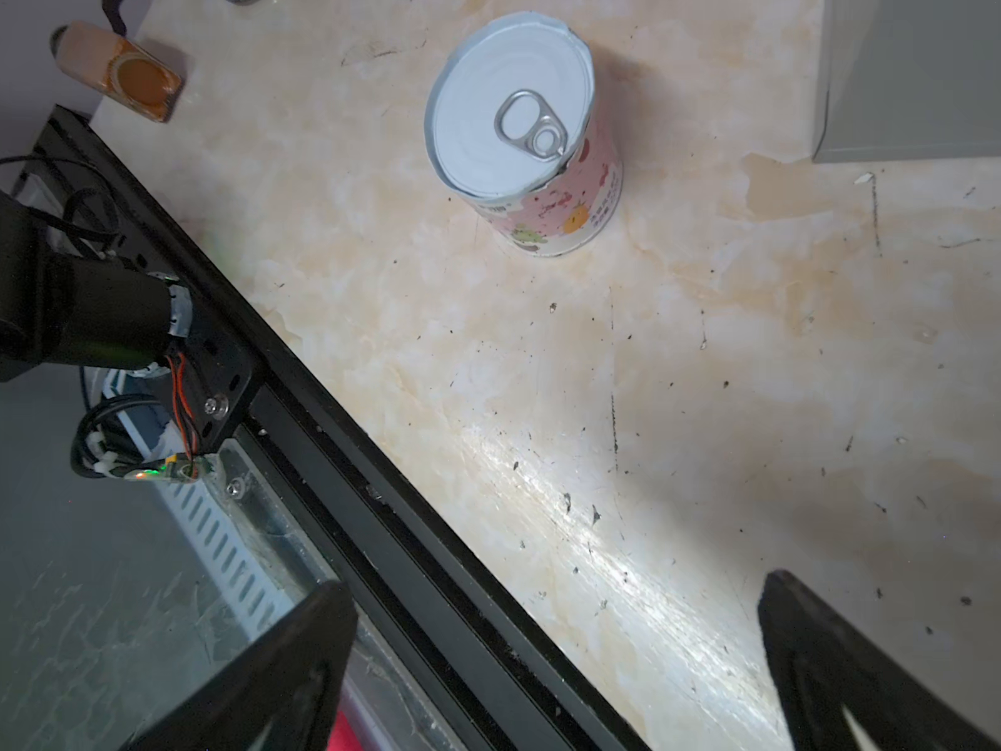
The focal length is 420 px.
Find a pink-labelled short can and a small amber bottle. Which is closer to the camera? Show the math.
Pink-labelled short can: pixel (520, 144), depth ≈ 16.3 cm
Small amber bottle: pixel (99, 56), depth ≈ 31.6 cm
Comparison: 16.3 < 31.6
Closer: pink-labelled short can
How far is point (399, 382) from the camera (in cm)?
24.1
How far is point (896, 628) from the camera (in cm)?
15.5
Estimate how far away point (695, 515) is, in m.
0.182
